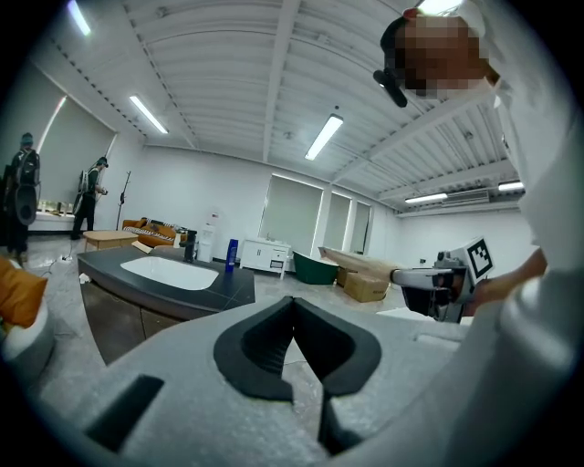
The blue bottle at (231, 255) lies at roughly 73 cm from the camera.
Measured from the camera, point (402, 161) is 222 cm away.
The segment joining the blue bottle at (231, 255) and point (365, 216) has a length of 463 cm.
